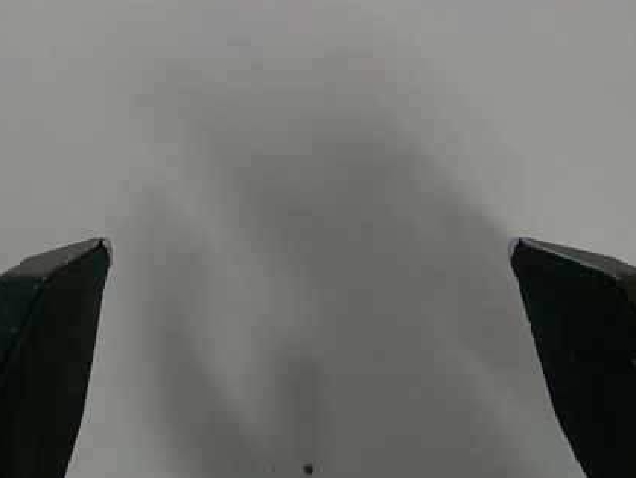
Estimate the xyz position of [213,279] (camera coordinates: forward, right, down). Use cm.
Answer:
(15.8, -2.8, 1.1)

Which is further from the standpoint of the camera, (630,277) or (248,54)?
(248,54)

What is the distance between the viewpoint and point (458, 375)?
135mm

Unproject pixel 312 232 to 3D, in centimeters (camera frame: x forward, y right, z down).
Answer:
(15.9, -0.2, -0.2)

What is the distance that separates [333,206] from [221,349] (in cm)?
4.7

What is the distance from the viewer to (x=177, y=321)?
155 millimetres

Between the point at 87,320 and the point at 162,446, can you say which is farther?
the point at 162,446

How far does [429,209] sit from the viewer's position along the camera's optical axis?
0.509ft

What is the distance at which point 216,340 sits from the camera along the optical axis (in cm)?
15.2

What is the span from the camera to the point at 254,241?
160mm

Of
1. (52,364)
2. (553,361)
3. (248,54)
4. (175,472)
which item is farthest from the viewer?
(248,54)

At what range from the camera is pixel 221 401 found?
0.147 m

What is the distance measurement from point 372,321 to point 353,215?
0.094ft

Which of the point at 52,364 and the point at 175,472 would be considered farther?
the point at 175,472

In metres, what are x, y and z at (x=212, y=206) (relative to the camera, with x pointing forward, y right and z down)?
(0.166, -0.030, -0.009)

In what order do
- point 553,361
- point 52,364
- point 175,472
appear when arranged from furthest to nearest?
point 175,472
point 553,361
point 52,364

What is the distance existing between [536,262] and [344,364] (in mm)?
60

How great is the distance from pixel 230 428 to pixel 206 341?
0.022m

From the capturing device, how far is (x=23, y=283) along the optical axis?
0.238 ft

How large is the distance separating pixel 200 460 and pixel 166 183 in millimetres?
76

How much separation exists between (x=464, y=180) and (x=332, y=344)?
53 mm

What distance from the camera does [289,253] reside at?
15.8 cm

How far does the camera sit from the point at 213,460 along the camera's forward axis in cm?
14.2
